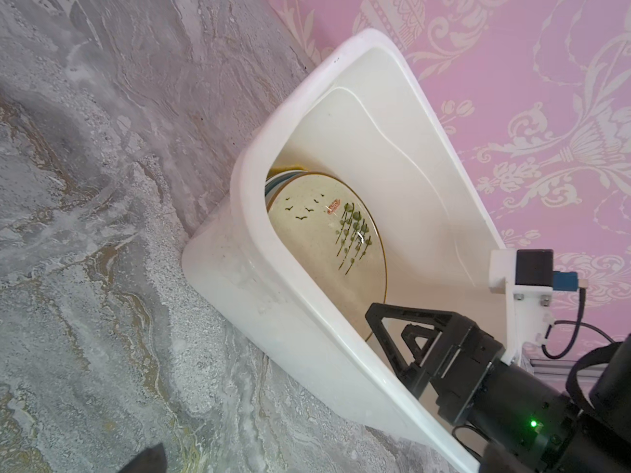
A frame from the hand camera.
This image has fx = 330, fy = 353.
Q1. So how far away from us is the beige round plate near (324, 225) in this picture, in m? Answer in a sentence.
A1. From the lens, the beige round plate near (324, 225) is about 0.366 meters away.

